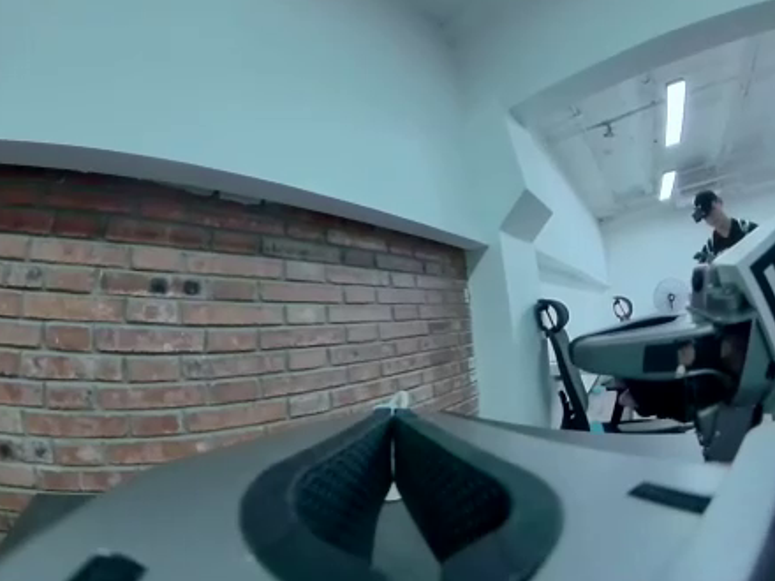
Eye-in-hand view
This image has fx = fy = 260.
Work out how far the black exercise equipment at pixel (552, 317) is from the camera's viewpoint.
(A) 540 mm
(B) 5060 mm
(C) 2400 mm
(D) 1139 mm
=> (D)
